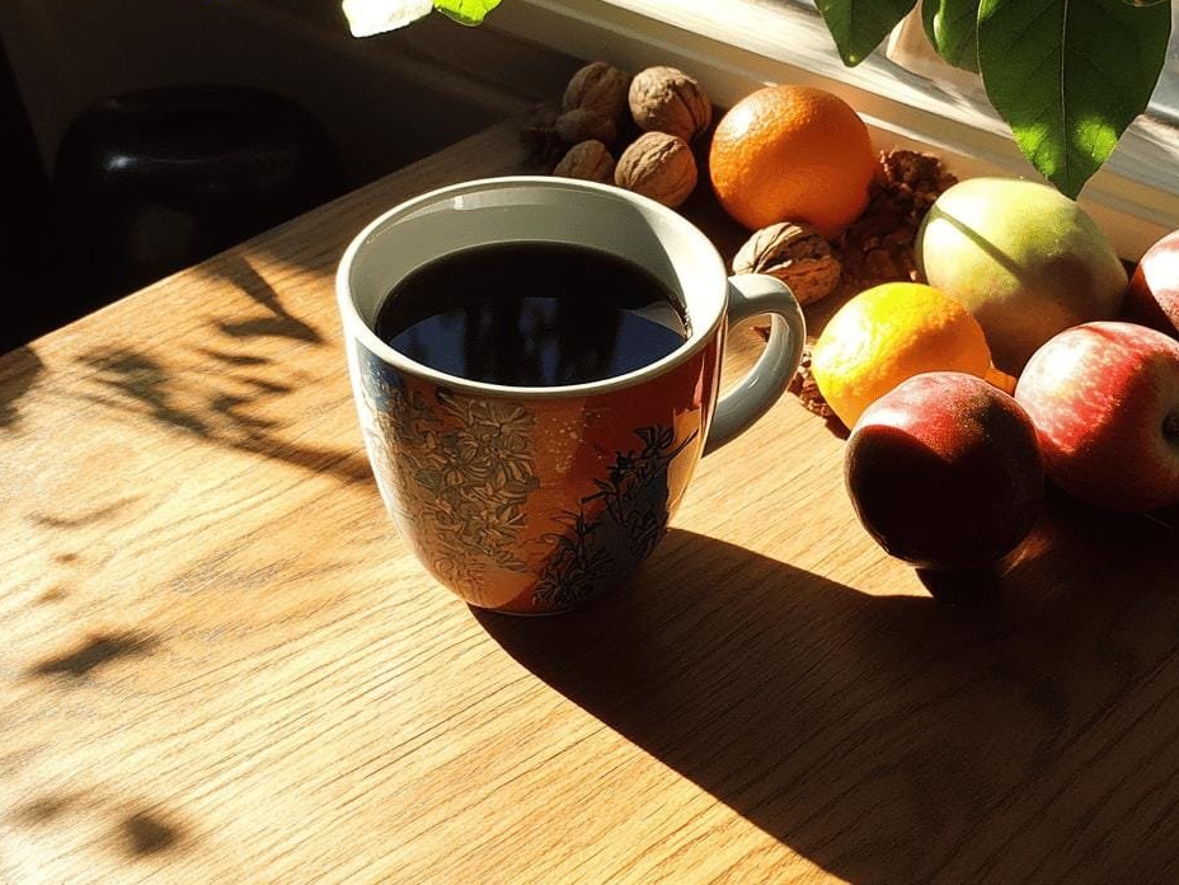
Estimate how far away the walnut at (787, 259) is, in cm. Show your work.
Edge pixels: (748, 238), (839, 283)
True size ≈ 5.6 cm
Size in the image = √((839 - 748)² + (283 - 238)²) = 102 px
Focal length ≈ 1420 px
Distance from the camera = focal length · true size / size in the image = 1420 · 5.6 / 102 = 78.0 cm
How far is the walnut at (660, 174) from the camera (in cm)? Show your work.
Edge pixels: (621, 154), (697, 185)
True size ≈ 4.9 cm
Size in the image = √((697 - 621)² + (185 - 154)²) = 82 px
Distance from the camera = focal length · true size / size in the image = 1420 · 4.9 / 82 = 84.9 cm
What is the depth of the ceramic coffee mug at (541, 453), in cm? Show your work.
Edge pixels: (343, 347), (803, 347)
True size ≈ 17.7 cm
Size in the image = 803 - 343 = 460 px
Distance from the camera = focal length · true size / size in the image = 1420 · 17.7 / 460 = 54.6 cm
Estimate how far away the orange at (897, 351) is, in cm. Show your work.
Edge pixels: (812, 377), (973, 316)
True size ≈ 8.4 cm
Size in the image = √((973 - 812)² + (377 - 316)²) = 172 px
Distance from the camera = focal length · true size / size in the image = 1420 · 8.4 / 172 = 69.3 cm
